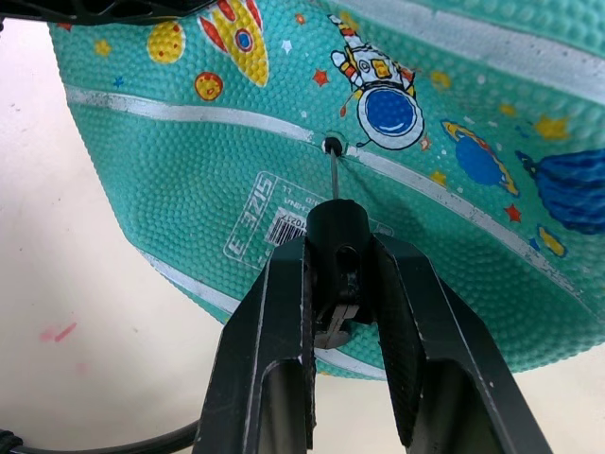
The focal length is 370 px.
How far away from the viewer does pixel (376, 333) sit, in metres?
0.102 metres
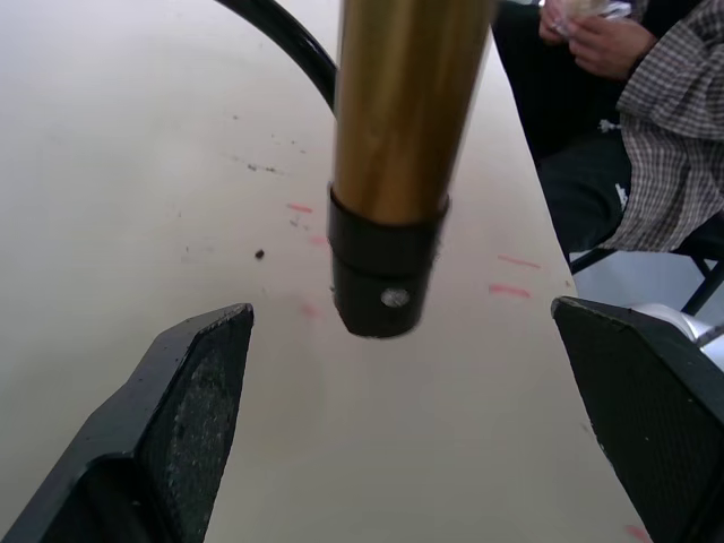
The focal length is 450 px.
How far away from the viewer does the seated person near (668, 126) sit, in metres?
0.724 metres
